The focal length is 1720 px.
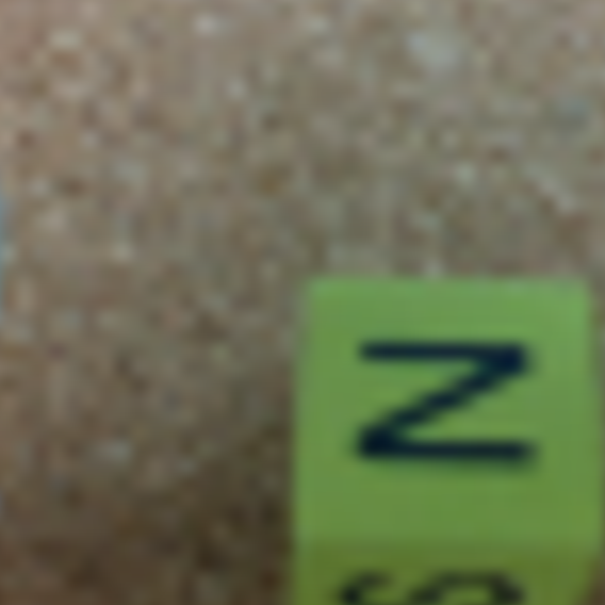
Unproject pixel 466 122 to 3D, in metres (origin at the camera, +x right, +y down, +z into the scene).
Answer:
(0.025, -0.027, 0.259)

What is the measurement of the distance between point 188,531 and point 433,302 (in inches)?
1.88

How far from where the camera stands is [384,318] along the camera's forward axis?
0.201m

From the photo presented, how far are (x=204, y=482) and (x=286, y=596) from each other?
0.019 m

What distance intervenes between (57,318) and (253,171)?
3.7 cm

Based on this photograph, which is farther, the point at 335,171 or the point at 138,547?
the point at 335,171

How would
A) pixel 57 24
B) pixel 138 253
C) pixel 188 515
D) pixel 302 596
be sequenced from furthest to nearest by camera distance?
1. pixel 57 24
2. pixel 138 253
3. pixel 188 515
4. pixel 302 596

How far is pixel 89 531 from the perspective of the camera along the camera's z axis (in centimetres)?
22.4

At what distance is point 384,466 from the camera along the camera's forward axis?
19.2 centimetres

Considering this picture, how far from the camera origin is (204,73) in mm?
262

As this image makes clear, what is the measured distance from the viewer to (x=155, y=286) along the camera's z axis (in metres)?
0.243

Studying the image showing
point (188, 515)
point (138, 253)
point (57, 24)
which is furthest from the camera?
point (57, 24)

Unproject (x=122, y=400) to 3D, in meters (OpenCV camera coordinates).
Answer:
(-0.024, 0.013, 0.234)

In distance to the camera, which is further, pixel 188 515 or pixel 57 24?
pixel 57 24

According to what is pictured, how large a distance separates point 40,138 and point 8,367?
0.038 m

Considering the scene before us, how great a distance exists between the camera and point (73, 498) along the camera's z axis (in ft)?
0.743

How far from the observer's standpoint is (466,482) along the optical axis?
191 millimetres

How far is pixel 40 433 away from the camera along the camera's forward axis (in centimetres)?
23.1

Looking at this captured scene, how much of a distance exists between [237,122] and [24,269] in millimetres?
39

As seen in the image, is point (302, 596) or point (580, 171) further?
point (580, 171)

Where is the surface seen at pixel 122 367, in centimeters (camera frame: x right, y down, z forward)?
(-2.4, 0.9, 23.6)

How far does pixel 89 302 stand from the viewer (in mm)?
241
